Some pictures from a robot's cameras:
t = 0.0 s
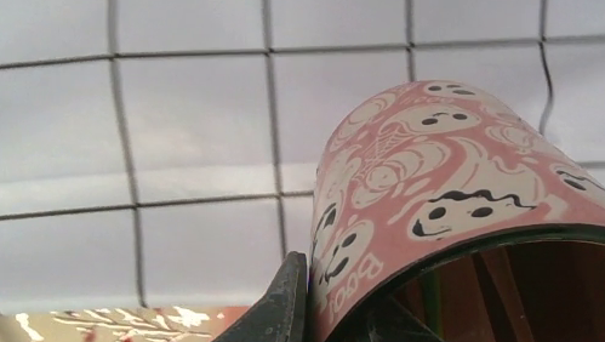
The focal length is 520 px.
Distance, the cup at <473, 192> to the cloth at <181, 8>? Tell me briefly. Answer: Straight line: 236 mm.
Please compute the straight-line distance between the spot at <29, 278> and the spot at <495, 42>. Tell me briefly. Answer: Just about 302 mm.
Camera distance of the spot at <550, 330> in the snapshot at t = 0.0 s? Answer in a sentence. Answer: I'd estimate 138 mm.
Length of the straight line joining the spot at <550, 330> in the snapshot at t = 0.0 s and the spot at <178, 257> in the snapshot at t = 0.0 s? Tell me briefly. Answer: Close to 218 mm.
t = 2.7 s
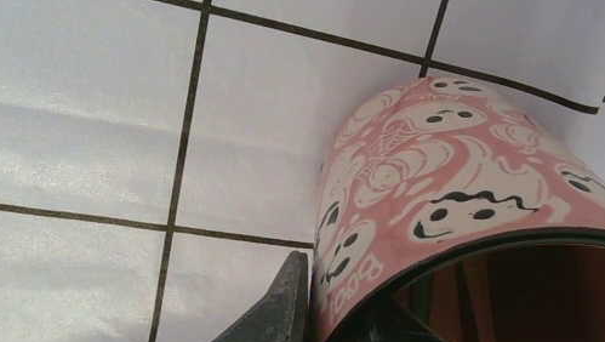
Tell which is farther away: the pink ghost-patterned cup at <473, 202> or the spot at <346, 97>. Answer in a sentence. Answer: The spot at <346, 97> is further.
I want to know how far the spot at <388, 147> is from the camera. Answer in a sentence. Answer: Its depth is about 135 mm.
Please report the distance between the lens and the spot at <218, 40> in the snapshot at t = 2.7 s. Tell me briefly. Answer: Estimated at 184 mm.
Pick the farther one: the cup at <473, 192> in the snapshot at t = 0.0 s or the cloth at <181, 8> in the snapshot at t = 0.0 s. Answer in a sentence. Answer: The cloth is the more distant one.
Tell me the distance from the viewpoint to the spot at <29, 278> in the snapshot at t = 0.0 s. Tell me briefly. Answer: 304 mm.
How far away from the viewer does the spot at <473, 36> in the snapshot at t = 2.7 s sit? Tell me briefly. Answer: 197 mm, roughly.
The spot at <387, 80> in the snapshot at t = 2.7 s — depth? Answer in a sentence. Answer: The spot at <387, 80> in the snapshot at t = 2.7 s sits about 198 mm away.
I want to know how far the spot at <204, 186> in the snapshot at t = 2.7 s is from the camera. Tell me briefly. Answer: Looks like 201 mm.
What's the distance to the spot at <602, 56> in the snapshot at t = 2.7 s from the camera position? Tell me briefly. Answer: Estimated at 208 mm.
